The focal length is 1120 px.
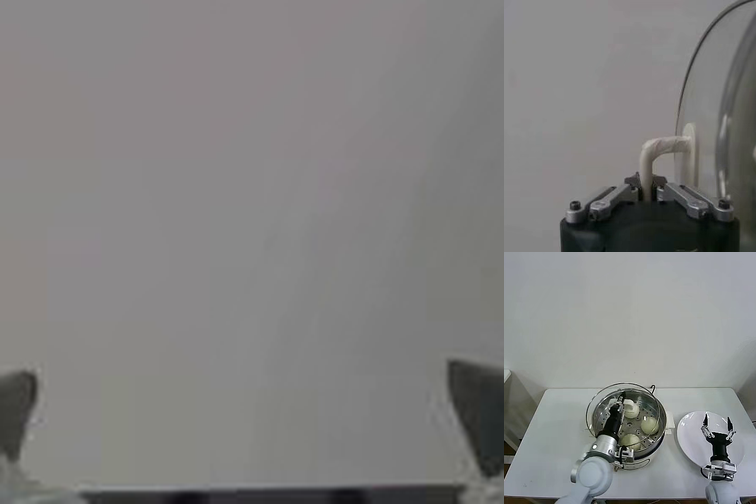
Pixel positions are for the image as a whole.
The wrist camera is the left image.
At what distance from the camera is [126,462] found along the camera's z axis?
0.569m

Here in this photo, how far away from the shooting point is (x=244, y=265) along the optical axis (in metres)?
0.591

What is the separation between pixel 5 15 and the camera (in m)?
0.553

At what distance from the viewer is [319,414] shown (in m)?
0.601

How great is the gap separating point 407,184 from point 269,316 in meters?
0.108

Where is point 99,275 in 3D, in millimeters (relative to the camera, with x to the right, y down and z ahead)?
(-77, 11, 567)

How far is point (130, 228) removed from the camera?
0.572m

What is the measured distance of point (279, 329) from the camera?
59.5 centimetres

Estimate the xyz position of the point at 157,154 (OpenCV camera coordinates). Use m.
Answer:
(-0.050, -0.052, 0.577)

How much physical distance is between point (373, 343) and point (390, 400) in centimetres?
3.2

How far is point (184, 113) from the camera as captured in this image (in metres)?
0.581

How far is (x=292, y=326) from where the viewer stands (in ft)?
1.960

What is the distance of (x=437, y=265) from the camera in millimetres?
624

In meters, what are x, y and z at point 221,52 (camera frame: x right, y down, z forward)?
(-0.016, -0.107, 0.588)
